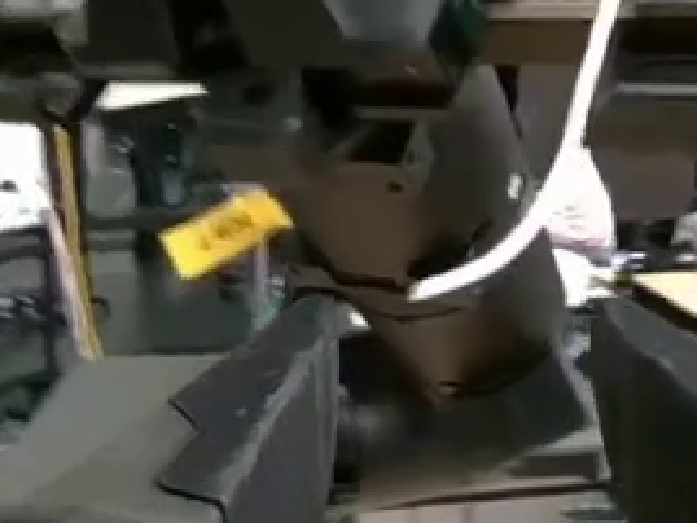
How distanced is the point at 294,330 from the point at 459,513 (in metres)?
2.92

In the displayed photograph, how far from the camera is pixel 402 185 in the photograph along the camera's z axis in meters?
0.16

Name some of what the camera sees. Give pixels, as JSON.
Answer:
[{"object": "white cord", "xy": [589, 58]}]

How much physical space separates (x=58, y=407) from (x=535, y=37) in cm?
128.3

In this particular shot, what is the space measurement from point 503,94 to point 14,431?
11.754 ft

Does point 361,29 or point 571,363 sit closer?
point 361,29

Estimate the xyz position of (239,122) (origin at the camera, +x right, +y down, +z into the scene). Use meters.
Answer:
(-0.020, -0.026, 0.154)

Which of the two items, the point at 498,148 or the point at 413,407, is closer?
the point at 498,148

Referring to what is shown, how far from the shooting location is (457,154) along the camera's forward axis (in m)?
0.17

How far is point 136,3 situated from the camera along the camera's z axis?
0.14 metres

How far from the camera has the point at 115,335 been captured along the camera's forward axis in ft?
11.67

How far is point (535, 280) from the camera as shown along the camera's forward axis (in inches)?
8.28

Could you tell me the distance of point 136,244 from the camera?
3.55 metres

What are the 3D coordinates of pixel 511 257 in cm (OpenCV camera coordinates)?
(3.6, -0.1, 18.2)

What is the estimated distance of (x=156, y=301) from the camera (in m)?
3.56

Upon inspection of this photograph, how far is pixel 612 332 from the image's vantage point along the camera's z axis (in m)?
0.10

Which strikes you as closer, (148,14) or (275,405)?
(275,405)

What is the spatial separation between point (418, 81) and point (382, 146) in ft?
0.06
